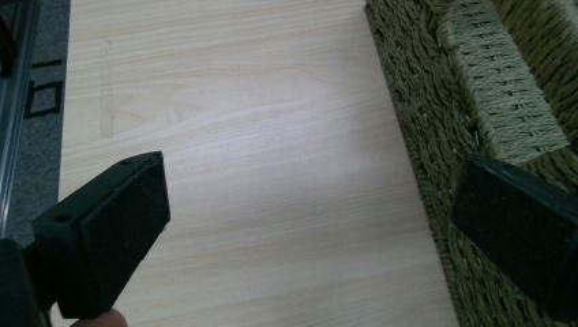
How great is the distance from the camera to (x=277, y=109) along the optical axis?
0.703 ft

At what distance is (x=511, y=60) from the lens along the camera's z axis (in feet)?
0.711

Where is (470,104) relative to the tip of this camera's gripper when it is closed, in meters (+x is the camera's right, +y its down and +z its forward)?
(0.071, -0.028, 0.019)

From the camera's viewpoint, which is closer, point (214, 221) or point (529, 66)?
point (529, 66)

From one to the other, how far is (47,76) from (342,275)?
53.00 inches

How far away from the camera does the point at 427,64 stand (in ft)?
0.529

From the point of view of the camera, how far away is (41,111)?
1.034 meters

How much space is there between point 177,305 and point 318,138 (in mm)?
137

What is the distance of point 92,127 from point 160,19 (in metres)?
0.104

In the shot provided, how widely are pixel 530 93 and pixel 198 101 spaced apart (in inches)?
9.37

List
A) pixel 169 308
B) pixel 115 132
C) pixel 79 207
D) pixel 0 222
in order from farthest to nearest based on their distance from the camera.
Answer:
pixel 0 222 → pixel 115 132 → pixel 169 308 → pixel 79 207

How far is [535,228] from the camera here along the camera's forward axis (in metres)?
0.066

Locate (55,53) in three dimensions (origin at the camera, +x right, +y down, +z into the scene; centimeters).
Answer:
(-88.6, -41.7, 111.1)

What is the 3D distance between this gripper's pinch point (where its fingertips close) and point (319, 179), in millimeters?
87

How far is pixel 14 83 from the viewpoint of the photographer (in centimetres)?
104.1

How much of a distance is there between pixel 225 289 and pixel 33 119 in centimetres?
122.6

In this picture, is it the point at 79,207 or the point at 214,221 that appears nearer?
the point at 79,207

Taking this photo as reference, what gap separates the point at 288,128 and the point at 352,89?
0.057m

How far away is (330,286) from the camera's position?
0.176m

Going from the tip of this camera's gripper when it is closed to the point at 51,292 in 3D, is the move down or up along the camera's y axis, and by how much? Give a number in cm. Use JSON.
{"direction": "down", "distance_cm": 2.4}

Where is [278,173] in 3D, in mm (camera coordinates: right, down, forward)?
(-7, 7, 199)

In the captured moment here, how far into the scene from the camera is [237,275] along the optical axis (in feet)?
0.586

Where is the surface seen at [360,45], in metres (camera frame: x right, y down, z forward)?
(0.056, -0.093, 0.231)

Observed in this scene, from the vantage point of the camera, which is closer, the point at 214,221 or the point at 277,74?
the point at 214,221

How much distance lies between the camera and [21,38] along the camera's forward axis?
1.102m

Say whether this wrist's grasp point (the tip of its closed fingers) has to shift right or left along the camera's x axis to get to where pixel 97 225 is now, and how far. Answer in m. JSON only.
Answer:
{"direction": "left", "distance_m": 0.050}

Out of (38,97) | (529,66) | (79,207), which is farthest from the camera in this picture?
(38,97)
